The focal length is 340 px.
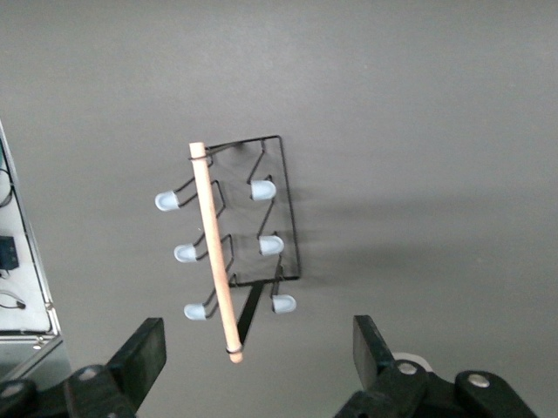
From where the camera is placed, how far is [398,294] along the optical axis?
0.53 m

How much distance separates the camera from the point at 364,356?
13.0cm

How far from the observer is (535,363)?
54.1cm

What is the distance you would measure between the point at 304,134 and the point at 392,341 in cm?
36.5

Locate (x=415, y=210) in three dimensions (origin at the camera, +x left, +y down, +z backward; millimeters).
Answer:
(-197, -4, -497)

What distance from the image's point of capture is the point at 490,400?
3.53 inches

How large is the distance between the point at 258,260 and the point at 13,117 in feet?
1.43

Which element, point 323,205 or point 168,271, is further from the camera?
point 168,271

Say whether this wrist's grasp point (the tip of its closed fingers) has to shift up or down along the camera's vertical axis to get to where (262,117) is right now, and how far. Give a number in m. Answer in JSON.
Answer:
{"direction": "up", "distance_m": 0.199}

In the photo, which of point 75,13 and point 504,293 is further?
point 504,293

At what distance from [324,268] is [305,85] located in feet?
0.90

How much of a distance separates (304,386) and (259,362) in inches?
3.58

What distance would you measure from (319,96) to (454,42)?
0.612 feet

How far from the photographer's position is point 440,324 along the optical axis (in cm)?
53.9

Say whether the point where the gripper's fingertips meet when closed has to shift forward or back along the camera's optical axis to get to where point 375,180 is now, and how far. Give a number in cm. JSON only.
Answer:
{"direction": "forward", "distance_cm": 32.7}

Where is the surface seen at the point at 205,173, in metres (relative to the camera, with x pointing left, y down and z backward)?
(0.073, -0.037, -0.324)

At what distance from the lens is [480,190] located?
482 mm

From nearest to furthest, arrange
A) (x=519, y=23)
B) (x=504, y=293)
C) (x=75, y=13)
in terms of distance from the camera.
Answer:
(x=519, y=23) → (x=75, y=13) → (x=504, y=293)

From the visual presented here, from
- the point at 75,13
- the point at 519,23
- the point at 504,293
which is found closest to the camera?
the point at 519,23

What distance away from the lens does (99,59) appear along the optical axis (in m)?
0.48

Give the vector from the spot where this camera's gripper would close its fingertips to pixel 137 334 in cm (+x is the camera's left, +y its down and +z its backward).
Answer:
(4.7, -1.4, 3.1)

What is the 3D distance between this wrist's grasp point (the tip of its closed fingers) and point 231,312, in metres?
0.22

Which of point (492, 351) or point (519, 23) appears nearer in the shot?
point (519, 23)

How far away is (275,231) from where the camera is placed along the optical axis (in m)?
0.52

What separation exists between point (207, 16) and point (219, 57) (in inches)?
2.09

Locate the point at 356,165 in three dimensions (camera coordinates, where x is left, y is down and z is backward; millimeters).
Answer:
(-107, -69, -488)

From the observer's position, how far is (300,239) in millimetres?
524
